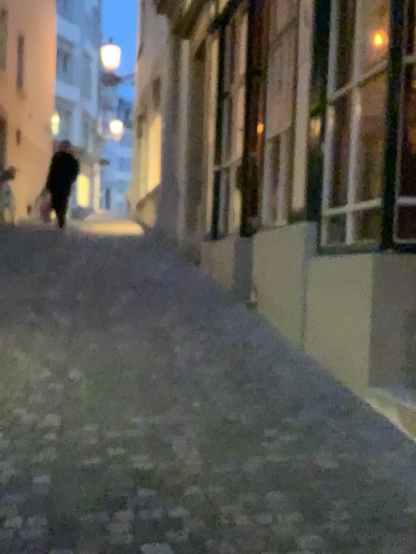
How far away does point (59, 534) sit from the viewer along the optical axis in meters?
2.91

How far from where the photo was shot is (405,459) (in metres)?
3.72

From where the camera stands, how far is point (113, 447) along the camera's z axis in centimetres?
374

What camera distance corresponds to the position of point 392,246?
495cm

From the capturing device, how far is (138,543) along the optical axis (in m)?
2.89

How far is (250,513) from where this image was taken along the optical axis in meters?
3.11
